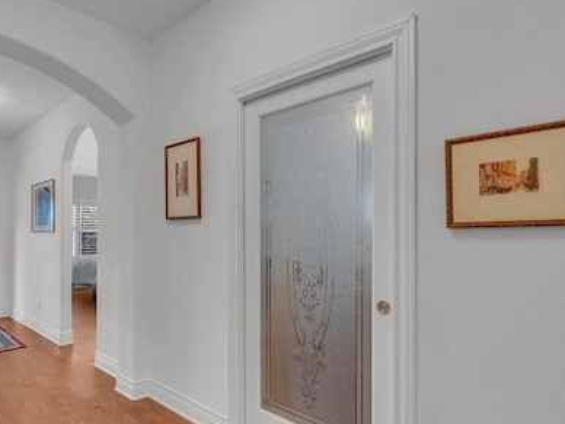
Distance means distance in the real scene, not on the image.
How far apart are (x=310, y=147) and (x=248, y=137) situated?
1.50 feet

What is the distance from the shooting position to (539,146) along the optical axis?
4.80 feet

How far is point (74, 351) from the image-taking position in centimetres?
397

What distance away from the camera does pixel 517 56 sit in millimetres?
1533

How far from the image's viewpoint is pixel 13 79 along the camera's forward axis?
3714mm

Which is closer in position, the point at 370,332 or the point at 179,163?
the point at 370,332

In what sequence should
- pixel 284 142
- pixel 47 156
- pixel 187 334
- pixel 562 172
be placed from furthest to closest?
pixel 47 156 → pixel 187 334 → pixel 284 142 → pixel 562 172

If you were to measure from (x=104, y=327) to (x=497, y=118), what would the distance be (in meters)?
3.40

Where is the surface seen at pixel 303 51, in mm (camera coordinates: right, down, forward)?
(88, -786, 2132)

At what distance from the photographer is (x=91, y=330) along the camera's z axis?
16.5 ft

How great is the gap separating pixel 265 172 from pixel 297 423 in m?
1.36

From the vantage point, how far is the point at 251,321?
2312 millimetres

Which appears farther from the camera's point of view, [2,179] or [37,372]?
[2,179]

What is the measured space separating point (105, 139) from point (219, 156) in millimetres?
1795

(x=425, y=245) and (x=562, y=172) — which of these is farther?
(x=425, y=245)

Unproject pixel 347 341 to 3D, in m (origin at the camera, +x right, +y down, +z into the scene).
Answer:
(0.30, 0.62, 1.93)

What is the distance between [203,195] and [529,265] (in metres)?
1.78

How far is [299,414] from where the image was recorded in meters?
2.07

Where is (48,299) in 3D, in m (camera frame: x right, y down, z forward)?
(-2.80, 1.04, 4.50)

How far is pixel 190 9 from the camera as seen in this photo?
273 centimetres

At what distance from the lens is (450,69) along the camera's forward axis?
167 centimetres

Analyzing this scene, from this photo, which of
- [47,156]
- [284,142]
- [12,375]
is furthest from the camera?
[47,156]

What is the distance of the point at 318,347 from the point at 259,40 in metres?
1.69
